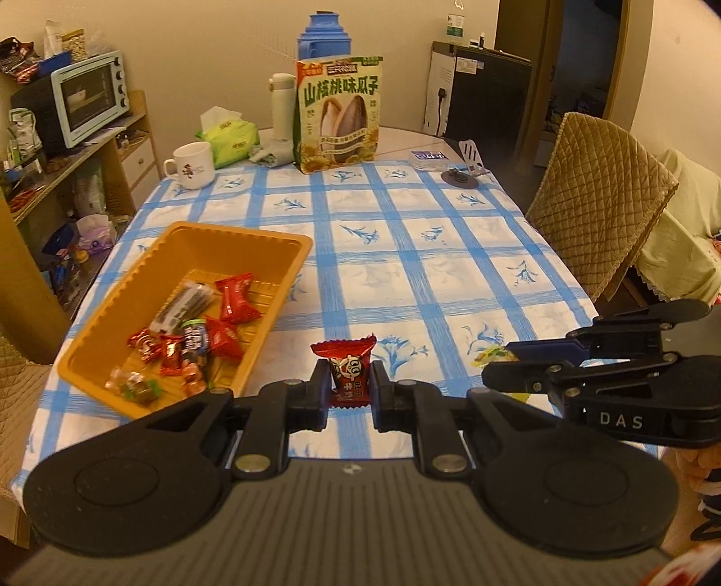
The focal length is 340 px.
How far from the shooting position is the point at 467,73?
895mm

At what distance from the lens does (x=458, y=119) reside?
3.306ft

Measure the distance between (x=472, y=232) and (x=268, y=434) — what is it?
0.541 metres

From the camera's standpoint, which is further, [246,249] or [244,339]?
[246,249]

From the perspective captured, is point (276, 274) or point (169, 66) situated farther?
point (169, 66)

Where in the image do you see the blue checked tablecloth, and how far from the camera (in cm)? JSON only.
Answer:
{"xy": [433, 288], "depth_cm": 44.2}

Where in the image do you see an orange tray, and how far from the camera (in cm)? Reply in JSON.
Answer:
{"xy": [135, 311], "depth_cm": 34.9}

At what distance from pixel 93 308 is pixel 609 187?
1171 mm

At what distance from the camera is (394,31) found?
1.016 meters

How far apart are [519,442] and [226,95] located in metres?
1.473

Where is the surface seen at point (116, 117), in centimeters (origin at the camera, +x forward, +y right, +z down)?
(98.3, -95.3, -67.7)

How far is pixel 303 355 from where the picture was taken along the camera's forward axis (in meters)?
0.356

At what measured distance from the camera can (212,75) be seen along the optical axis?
108.7cm

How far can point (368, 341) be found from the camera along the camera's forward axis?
15.2 centimetres

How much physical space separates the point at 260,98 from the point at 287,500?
1437mm

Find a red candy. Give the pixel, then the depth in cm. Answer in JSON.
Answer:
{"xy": [347, 370], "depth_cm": 14.3}

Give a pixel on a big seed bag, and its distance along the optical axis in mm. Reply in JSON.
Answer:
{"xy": [338, 115], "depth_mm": 620}

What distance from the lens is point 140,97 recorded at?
3.477 ft

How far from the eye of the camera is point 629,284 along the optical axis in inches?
61.62

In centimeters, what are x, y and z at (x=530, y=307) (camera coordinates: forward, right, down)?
(42.1, 24.8, 3.2)
